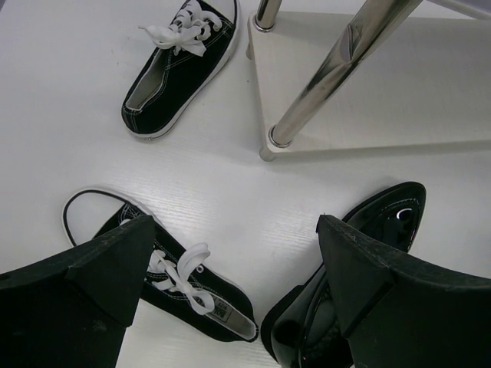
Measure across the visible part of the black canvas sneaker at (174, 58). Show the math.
Real size ≈ 9.3 cm
Edges: (149, 37), (205, 84)
Apparent size = sqrt((205 - 149)^2 + (84 - 37)^2) = 73 px
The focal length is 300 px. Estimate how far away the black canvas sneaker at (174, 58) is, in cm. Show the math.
Distance = focal length * real size / apparent size = 300 * 9.3 / 73 = 38.2 cm
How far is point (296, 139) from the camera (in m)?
0.37
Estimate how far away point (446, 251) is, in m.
0.45
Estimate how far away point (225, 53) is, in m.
0.42
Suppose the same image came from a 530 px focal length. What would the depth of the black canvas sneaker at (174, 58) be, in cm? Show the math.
Distance = focal length * real size / apparent size = 530 * 9.3 / 73 = 67.5 cm
